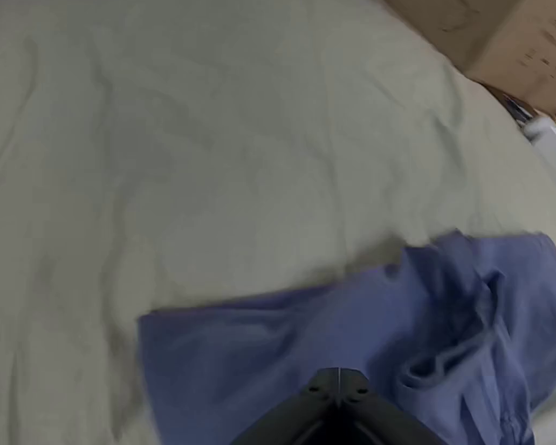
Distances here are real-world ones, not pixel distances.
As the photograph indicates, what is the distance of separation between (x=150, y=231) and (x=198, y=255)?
39 mm

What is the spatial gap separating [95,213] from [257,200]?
12.3cm

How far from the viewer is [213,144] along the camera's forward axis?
0.261 meters

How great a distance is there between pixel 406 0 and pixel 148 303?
1041mm

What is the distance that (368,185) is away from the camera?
0.273 m

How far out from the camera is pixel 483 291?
0.659ft

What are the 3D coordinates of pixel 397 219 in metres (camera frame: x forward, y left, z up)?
(0.258, -0.105, 0.003)

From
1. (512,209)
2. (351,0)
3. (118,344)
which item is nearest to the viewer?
(118,344)

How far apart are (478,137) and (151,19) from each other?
54.2 cm

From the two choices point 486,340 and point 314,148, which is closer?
point 486,340

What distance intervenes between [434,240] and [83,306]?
0.283m

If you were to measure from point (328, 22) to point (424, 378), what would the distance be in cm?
59.8

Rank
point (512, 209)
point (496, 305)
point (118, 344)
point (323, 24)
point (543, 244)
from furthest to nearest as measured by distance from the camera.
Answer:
1. point (323, 24)
2. point (512, 209)
3. point (543, 244)
4. point (496, 305)
5. point (118, 344)

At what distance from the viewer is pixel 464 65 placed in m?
0.584

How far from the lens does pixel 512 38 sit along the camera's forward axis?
0.479 m

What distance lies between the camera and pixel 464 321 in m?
0.190

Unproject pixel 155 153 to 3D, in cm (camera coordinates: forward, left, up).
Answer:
(24.3, 10.4, 5.7)

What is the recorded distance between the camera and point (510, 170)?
0.374 meters

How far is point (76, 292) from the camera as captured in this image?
17.0 cm

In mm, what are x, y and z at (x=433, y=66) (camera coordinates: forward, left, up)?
(530, -306, 335)

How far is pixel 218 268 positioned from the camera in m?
0.200

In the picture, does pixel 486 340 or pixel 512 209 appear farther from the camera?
pixel 512 209

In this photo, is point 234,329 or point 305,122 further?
point 305,122
